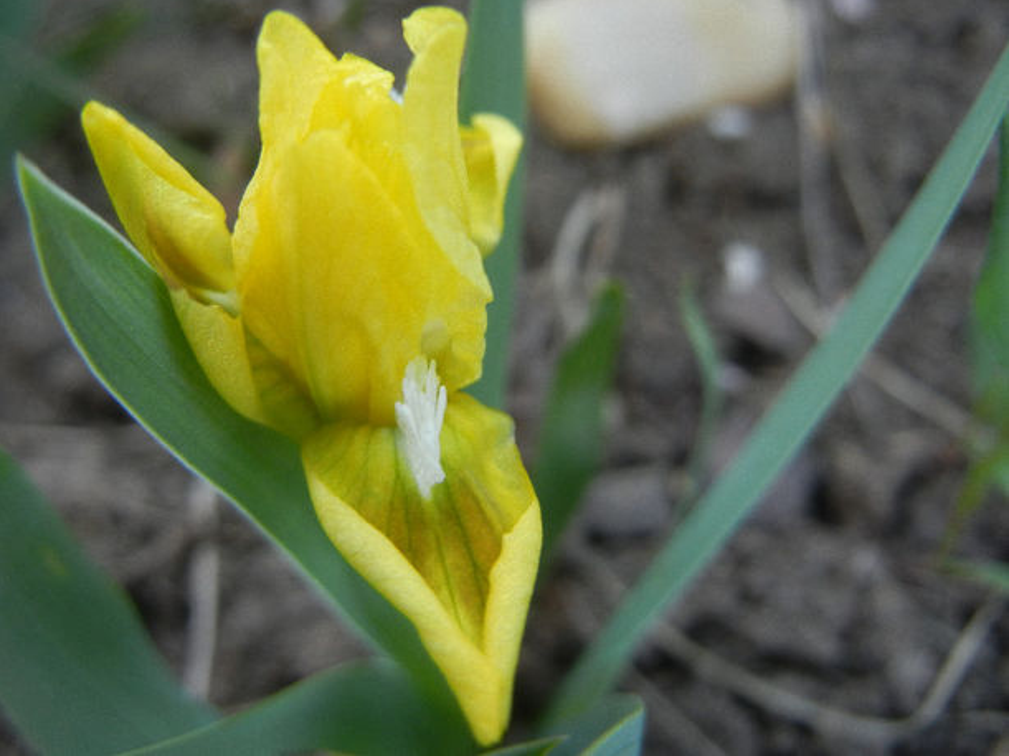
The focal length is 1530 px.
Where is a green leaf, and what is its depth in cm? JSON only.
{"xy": [192, 406], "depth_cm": 13.0}
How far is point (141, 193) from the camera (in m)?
0.127
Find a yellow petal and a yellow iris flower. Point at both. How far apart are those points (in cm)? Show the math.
Yellow petal: pixel (441, 543), depth ≈ 13.0 cm
Yellow iris flower: pixel (365, 326), depth ≈ 12.8 cm
Offset across the image ≈ 2.0 cm
Depth offset = 13.0 - 12.8 = 0.2 cm
Total distance = sqrt(offset across the image^2 + depth offset^2) = sqrt(2.0^2 + 0.2^2) = 2.0 cm
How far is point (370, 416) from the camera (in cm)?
13.7
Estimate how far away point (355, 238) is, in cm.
12.2
